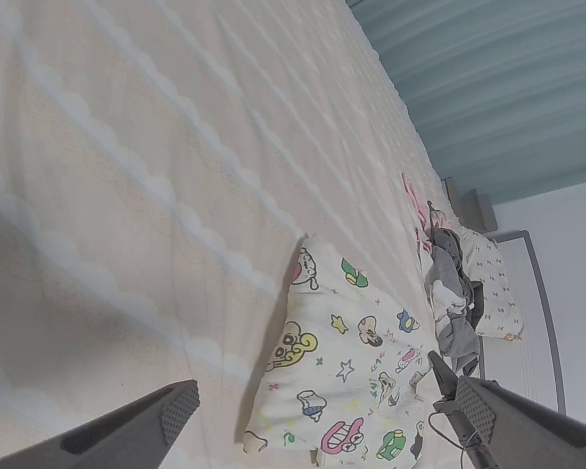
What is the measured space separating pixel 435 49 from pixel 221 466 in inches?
62.39

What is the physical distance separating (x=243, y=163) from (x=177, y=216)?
0.094 m

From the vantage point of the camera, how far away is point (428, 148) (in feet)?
5.187

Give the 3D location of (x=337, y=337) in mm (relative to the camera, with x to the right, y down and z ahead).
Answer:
(39, 92, 236)

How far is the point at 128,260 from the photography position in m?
0.162

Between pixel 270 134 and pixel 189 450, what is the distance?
0.304 m

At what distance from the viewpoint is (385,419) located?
0.904 ft

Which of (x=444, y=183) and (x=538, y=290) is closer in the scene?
(x=538, y=290)

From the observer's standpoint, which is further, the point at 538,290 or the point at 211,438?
the point at 538,290

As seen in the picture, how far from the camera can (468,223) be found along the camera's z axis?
1.725 m

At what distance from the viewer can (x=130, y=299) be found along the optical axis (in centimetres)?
15.5

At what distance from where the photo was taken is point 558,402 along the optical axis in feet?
2.777

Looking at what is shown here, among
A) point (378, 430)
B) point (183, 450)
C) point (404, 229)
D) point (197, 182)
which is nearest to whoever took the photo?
point (183, 450)

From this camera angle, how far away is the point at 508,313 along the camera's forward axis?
1205 mm

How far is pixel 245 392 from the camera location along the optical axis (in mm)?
194

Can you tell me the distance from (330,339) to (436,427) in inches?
20.75

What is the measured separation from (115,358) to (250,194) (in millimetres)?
177

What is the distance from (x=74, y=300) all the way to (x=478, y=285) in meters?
1.034

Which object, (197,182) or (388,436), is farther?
(388,436)

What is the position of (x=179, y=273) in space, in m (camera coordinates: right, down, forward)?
(-0.080, 0.027, 0.187)

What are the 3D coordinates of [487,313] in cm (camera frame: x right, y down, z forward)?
(99.8, 40.6, 117.6)

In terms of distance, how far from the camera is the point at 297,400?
7.84 inches

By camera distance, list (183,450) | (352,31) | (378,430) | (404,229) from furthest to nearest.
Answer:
(352,31)
(404,229)
(378,430)
(183,450)
